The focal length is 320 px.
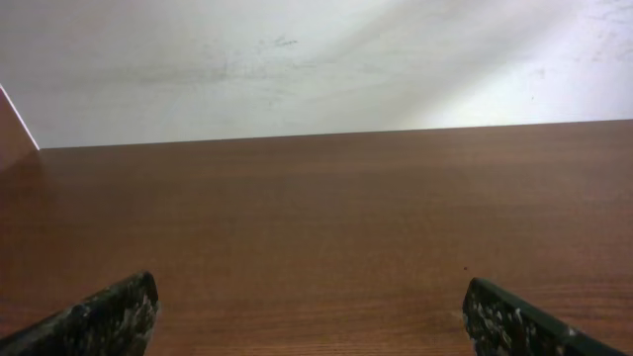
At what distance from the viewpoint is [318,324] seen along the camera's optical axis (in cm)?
27.7

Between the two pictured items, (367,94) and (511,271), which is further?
(367,94)

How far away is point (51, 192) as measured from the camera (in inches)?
19.61

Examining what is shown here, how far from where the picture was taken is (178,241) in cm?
38.2

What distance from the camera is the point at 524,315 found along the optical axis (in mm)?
72

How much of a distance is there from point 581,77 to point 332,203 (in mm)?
522

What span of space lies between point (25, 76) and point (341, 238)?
2.133 ft

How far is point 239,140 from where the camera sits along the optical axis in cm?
62.7

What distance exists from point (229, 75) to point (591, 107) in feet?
2.227

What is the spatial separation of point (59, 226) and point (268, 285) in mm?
311

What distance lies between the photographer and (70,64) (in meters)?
0.567

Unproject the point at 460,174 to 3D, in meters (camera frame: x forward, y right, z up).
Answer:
(0.476, 0.212, 0.007)

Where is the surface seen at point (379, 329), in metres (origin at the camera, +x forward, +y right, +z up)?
(0.270, 0.052, -0.127)

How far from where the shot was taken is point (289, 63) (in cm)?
56.5

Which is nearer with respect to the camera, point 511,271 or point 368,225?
point 511,271

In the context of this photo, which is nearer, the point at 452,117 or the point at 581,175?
the point at 581,175

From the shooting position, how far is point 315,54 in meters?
0.557

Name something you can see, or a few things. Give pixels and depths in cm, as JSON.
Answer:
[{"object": "white wall", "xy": [316, 59], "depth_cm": 56.1}]
